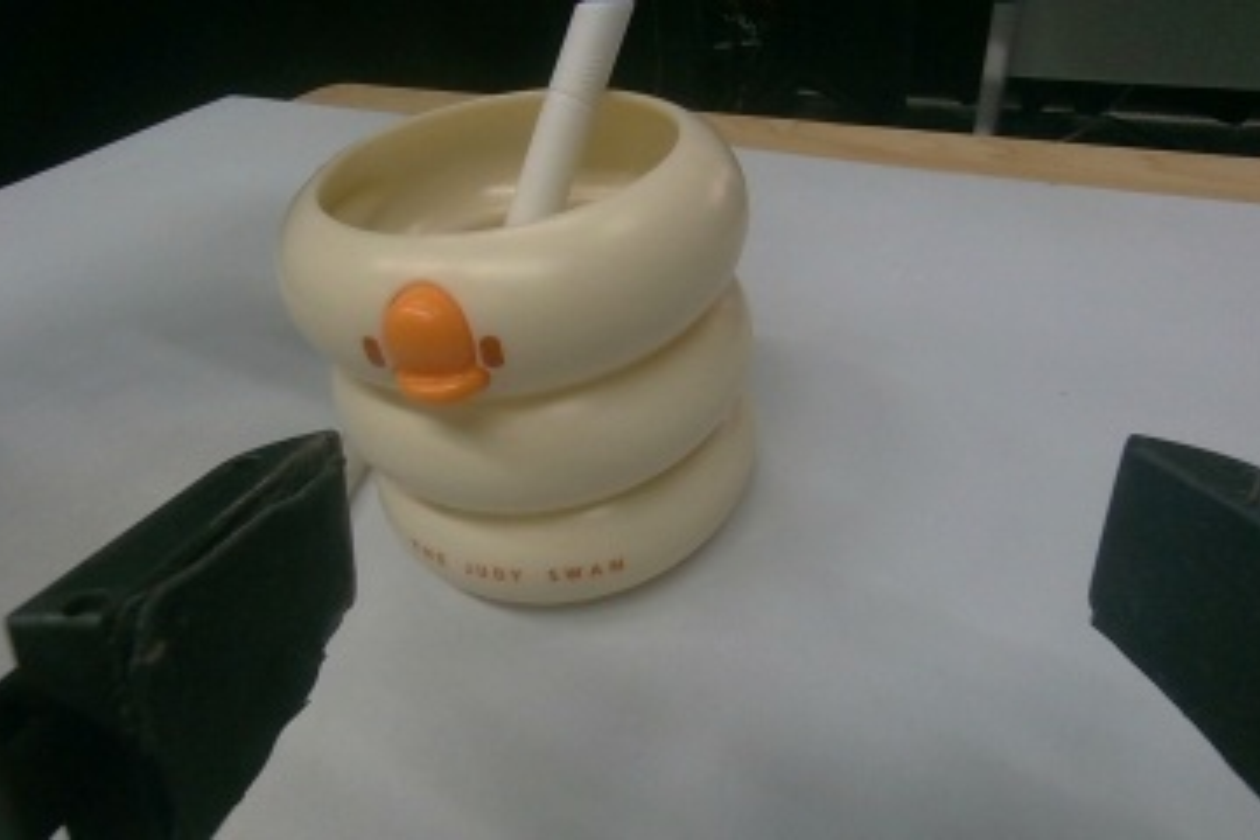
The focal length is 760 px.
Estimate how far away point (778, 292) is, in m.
0.290
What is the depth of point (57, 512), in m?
0.241
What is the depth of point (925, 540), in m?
0.195
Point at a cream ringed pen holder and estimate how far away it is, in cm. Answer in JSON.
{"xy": [537, 344], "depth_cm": 13.4}
